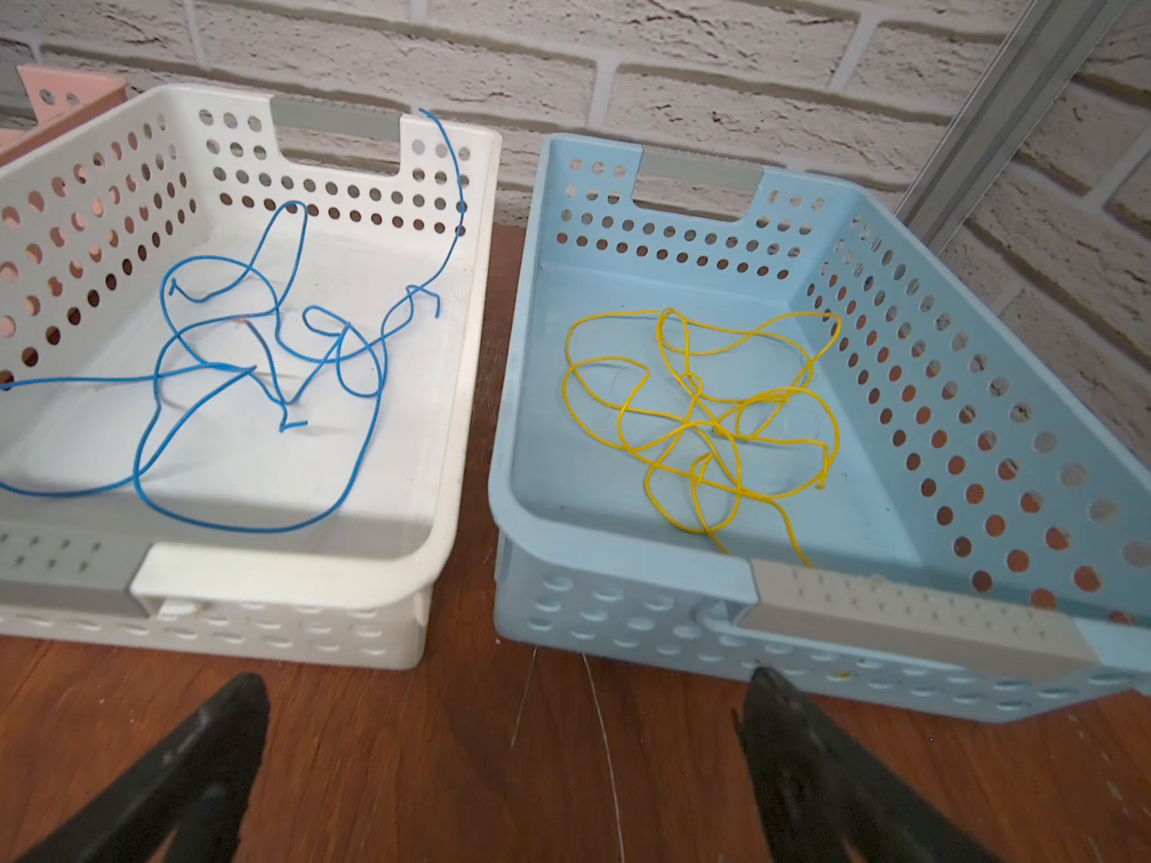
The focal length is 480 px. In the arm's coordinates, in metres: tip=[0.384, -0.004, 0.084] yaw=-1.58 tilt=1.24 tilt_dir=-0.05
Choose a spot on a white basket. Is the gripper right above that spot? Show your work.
White basket: pixel (288, 574)
Going straight down, the gripper lands at: (482, 783)
Gap right in the picture ≈ -0.047 m
Gap up in the picture ≈ 0.019 m
Picture right, in the arm's axes = (cos(yaw), sin(yaw)) = (cos(-1.58), sin(-1.58)) = (-0.009, -1.000)
Picture up, in the arm's axes = (-sin(yaw), cos(yaw)) = (1.000, -0.009)
Move = gap right × picture right + gap up × picture up = -0.047 × (-0.009, -1.000) + 0.019 × (1.000, -0.009) = (0.019, 0.047) m
New position = tip + move = (0.384, -0.004) + (0.019, 0.047) = (0.403, 0.043) m
Distance to move = √(0.019² + 0.047²) = 0.051 m
Lined up (within 0.02 m)? 0.051 ≥ 0.02, so no
